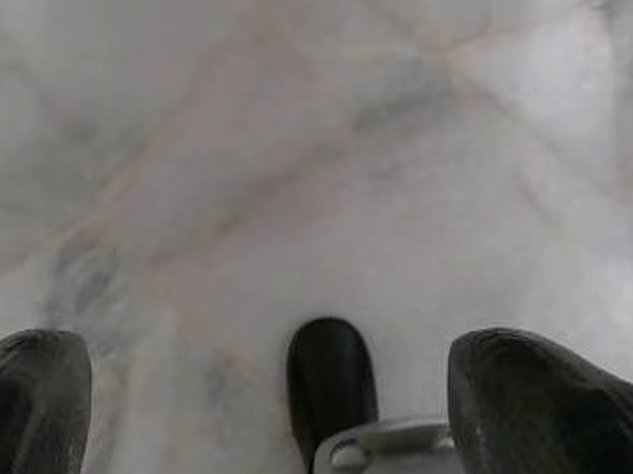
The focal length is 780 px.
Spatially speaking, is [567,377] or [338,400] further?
[338,400]

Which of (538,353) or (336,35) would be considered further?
(336,35)

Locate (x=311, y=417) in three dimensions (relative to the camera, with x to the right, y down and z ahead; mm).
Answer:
(-4, 146, 618)

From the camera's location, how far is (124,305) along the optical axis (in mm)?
647

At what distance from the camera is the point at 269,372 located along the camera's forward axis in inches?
25.58

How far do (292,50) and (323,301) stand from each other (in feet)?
0.702

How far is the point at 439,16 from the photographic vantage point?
0.680 metres

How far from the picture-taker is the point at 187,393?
2.115 feet

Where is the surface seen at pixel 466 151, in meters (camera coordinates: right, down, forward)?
(0.123, -0.070, 0.673)

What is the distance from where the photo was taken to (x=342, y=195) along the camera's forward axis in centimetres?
66.5

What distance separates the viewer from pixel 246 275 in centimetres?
65.5

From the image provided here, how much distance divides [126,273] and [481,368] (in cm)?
58.3

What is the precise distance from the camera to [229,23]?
26.36 inches

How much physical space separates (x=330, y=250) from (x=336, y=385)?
11.5cm

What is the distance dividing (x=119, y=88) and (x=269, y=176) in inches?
5.90

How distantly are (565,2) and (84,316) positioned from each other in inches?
18.91

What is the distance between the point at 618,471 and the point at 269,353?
1.941ft

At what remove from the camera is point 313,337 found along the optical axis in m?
0.642

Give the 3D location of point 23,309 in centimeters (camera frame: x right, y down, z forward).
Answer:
(-25.2, 6.2, 64.3)

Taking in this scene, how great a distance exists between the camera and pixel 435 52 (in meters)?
0.678
